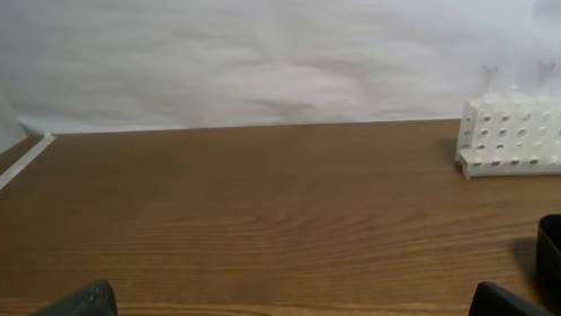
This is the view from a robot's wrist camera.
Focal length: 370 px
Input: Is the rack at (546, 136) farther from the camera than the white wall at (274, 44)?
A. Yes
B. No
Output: B
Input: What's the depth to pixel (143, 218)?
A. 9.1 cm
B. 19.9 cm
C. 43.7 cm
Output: C
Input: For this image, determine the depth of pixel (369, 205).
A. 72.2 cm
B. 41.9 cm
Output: B
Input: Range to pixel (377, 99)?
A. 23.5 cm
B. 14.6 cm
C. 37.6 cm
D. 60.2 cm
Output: D
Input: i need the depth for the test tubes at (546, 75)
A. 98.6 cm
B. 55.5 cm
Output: B
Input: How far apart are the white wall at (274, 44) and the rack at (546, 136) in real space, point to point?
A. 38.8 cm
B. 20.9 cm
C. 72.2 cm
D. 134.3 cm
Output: A
